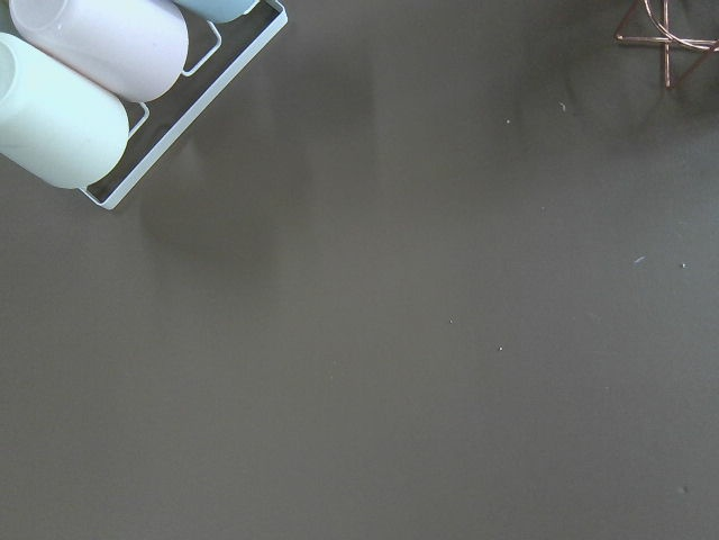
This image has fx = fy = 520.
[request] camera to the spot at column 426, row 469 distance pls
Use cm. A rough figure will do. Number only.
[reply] 39
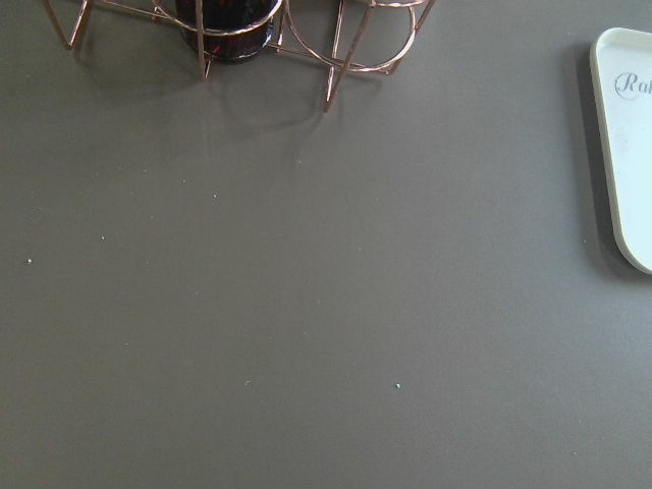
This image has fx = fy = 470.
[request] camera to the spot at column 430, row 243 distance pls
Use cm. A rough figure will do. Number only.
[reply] 35
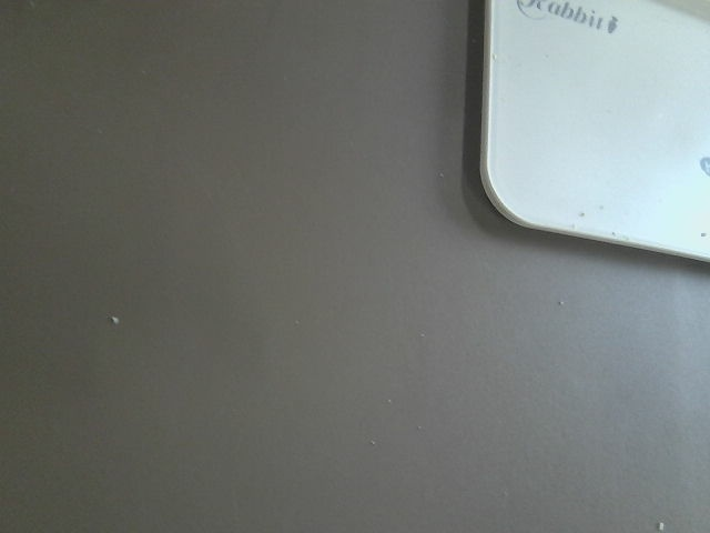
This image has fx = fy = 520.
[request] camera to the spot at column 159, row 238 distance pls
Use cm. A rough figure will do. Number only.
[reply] 25
